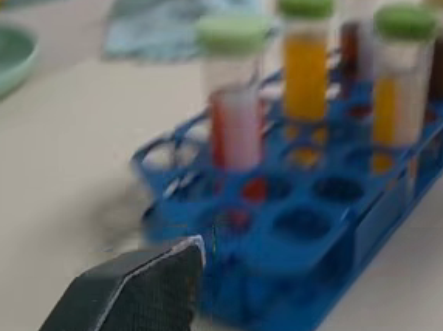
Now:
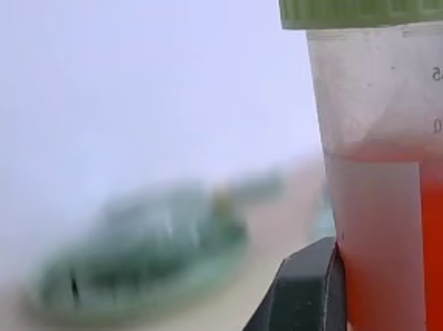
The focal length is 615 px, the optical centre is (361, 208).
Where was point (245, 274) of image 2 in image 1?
[32, 86]
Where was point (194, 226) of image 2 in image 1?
out of view
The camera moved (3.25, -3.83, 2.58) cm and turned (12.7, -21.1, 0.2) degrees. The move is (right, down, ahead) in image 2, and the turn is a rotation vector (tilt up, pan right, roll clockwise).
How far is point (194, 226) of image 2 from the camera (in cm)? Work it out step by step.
Match in image 1: out of view, so can't triangulate
Estimated depth ≈ 52.7 cm
